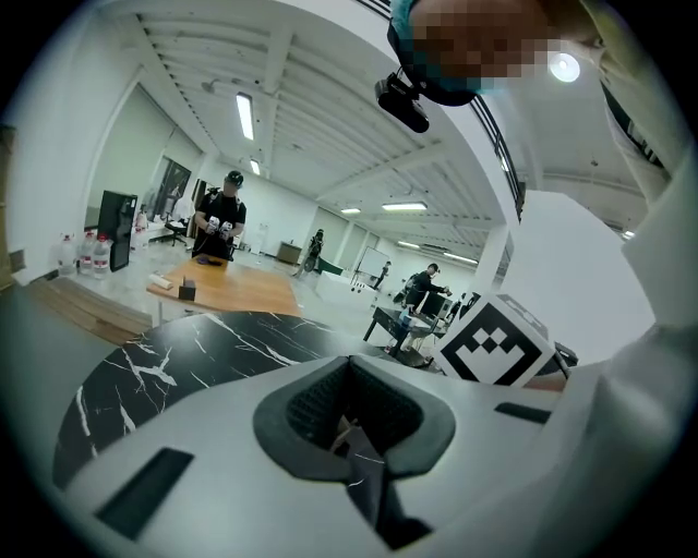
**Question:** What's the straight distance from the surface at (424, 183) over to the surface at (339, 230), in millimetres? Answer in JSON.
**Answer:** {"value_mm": 3566}

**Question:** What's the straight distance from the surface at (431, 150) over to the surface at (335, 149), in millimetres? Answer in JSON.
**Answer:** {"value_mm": 1790}

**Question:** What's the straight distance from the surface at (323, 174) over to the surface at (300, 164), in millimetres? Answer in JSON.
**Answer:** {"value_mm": 673}

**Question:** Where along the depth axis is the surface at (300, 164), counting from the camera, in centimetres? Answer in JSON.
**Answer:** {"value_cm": 373.0}

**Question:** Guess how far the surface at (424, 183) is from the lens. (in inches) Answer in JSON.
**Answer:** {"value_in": 97.6}

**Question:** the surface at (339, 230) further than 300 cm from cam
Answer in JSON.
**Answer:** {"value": true}

